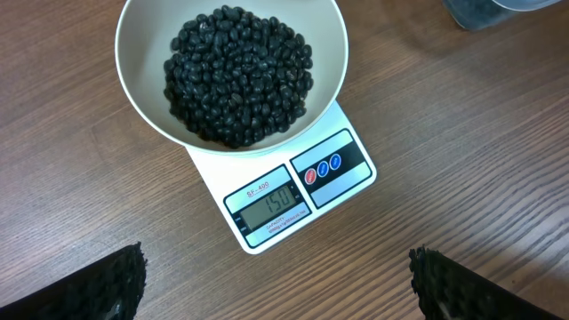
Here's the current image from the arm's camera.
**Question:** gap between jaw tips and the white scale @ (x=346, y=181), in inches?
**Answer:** 7.9 inches

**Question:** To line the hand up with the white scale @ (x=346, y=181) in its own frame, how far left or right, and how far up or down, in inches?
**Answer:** 2.4 inches to the right / 2.8 inches down

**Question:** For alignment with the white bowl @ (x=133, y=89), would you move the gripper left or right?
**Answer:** left

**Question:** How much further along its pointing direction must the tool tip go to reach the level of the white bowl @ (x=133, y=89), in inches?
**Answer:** 5.3 inches

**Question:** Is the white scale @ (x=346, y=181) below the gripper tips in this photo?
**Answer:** no

